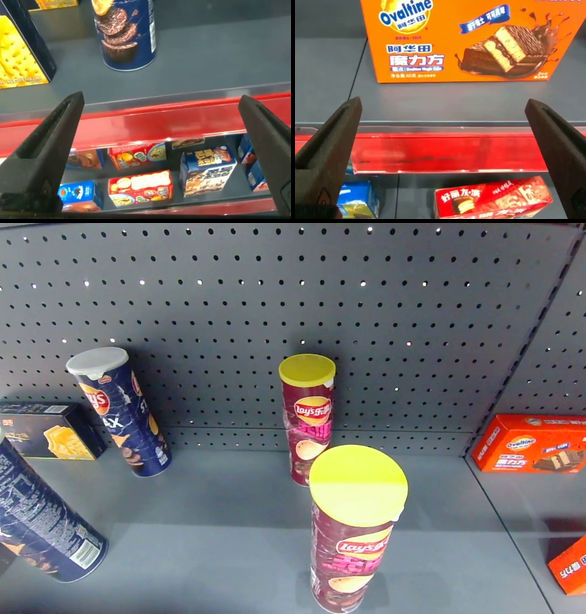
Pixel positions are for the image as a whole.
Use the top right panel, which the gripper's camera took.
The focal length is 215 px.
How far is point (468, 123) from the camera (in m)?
0.196
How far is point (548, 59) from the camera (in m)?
0.207
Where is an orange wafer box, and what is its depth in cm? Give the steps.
Position in the image: (474, 36)
Endpoints: (368, 38), (573, 38)
Size in the image = 573 - 368 = 205 px
True size ≈ 18.0 cm
Depth = focal length * true size / size in the image = 215 * 18.0 / 205 = 18.9 cm
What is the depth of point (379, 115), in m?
0.200
